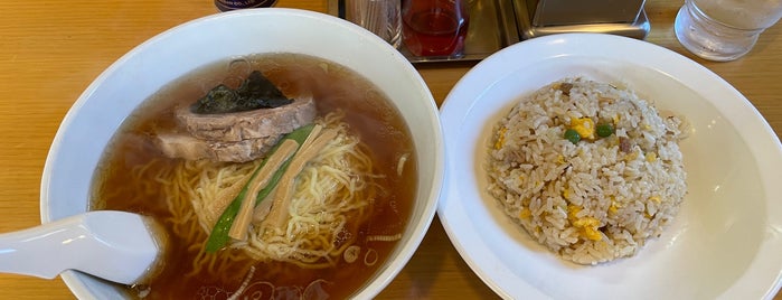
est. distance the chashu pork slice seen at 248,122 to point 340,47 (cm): 7
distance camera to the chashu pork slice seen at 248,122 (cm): 39
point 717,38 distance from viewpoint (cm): 49
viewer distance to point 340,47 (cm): 41
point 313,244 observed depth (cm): 37
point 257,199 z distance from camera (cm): 38
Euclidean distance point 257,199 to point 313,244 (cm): 4
